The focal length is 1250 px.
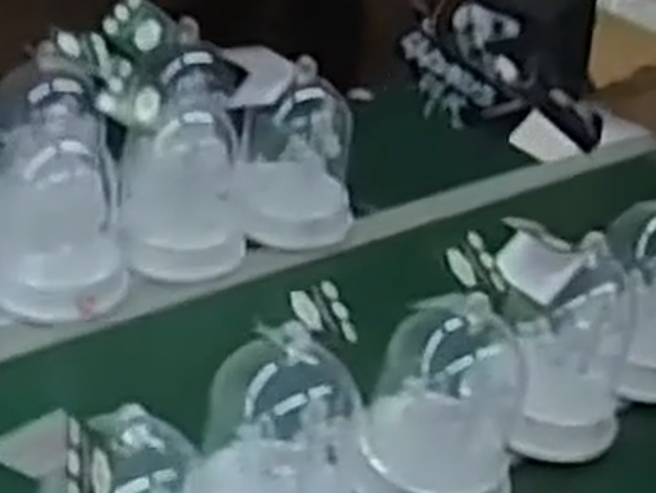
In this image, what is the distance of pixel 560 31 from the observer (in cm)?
86.8

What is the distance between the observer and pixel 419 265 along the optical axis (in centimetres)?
140.0

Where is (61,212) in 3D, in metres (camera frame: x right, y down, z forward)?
(-0.279, -0.035, 1.307)

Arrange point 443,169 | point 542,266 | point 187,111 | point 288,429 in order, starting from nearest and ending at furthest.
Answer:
point 288,429, point 542,266, point 187,111, point 443,169

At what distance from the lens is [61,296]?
1295mm

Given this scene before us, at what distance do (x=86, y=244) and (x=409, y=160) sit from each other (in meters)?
0.676

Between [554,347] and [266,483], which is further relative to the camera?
[554,347]

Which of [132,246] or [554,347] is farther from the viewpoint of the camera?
[132,246]

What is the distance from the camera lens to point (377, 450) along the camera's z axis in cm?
112.7

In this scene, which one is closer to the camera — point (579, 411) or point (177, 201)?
point (579, 411)

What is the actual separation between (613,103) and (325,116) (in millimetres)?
574

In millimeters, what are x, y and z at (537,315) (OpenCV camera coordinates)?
(202, 67, 1212)

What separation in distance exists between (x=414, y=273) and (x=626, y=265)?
0.231 meters

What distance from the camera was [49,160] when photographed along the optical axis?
4.222 ft

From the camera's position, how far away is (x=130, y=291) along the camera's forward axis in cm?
138.3

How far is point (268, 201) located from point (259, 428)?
532 millimetres

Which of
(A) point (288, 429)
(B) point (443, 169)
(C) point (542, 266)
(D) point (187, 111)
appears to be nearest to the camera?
(A) point (288, 429)

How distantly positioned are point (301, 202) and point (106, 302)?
28.8cm

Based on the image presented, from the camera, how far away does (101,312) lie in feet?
4.455

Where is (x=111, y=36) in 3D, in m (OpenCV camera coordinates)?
(-0.256, -0.249, 1.485)

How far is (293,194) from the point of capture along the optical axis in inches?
59.91

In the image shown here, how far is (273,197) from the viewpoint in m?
1.503

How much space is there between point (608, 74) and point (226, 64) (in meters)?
0.626
